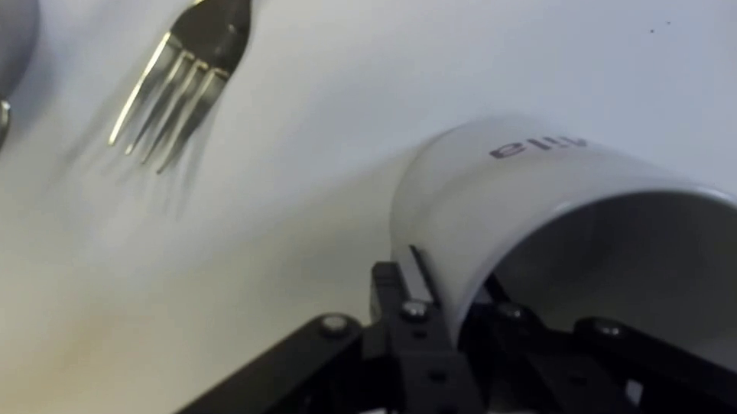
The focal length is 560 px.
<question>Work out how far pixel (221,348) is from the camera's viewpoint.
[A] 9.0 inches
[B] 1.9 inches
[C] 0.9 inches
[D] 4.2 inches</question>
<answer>A</answer>
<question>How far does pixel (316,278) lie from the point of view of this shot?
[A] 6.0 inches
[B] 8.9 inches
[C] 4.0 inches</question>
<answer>B</answer>
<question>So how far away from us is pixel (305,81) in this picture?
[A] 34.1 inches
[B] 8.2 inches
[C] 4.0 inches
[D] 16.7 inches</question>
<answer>B</answer>
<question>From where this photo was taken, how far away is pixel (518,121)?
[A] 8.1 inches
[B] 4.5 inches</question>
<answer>A</answer>
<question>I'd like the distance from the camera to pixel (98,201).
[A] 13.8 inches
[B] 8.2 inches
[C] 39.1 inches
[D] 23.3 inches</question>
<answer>B</answer>
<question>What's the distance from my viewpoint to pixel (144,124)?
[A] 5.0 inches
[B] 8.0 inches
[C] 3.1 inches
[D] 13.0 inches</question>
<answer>B</answer>
